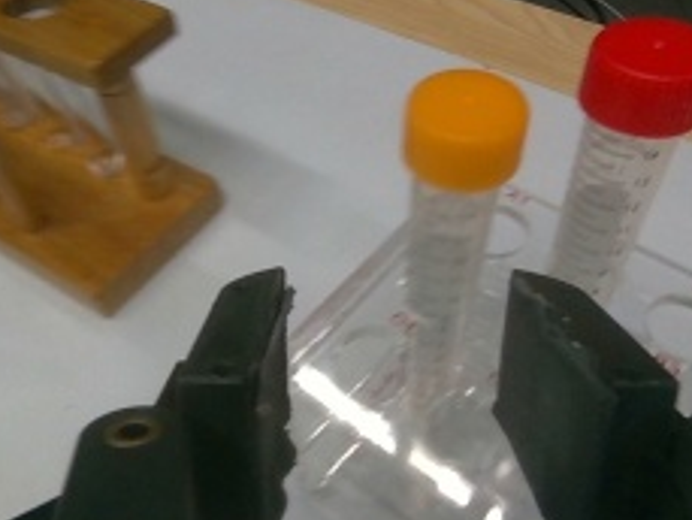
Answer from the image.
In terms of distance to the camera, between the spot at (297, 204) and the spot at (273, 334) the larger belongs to the spot at (297, 204).
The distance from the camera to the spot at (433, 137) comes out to 4.3 inches.
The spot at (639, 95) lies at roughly 4.2 inches from the camera.
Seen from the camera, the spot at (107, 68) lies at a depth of 7.6 inches.
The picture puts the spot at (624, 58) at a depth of 4.3 inches.
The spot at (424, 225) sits 4.9 inches from the camera.
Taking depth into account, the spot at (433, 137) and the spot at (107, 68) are 4.9 inches apart.
